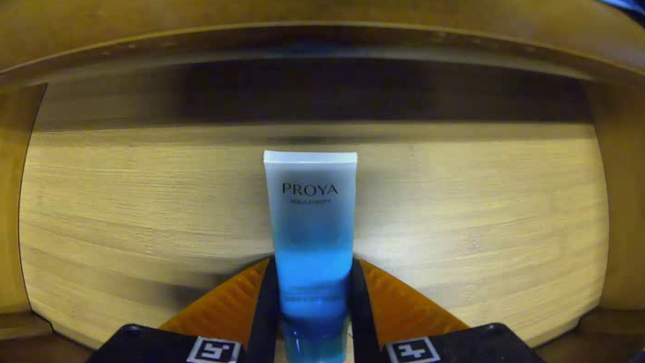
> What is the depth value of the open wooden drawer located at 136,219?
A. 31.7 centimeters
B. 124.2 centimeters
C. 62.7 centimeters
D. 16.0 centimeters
D. 16.0 centimeters
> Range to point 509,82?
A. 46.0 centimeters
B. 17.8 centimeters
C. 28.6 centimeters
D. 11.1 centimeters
B. 17.8 centimeters
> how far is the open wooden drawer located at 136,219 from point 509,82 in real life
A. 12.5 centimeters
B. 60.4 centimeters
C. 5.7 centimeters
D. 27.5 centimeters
D. 27.5 centimeters
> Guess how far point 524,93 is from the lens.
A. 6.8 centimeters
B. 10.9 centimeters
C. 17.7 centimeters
C. 17.7 centimeters
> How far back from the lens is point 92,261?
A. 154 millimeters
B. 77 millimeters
A. 154 millimeters
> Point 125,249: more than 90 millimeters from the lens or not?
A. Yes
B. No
A. Yes
